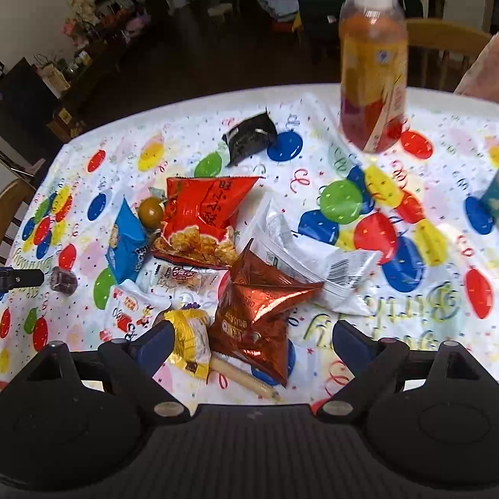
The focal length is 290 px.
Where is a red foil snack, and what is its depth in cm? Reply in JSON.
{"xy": [200, 207], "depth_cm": 24.8}
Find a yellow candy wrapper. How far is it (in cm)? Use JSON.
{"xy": [189, 356], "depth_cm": 22.0}
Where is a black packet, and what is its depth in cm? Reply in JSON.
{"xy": [255, 134], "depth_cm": 30.5}
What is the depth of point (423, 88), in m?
0.53
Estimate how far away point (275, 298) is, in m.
0.20
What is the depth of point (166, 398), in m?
0.06
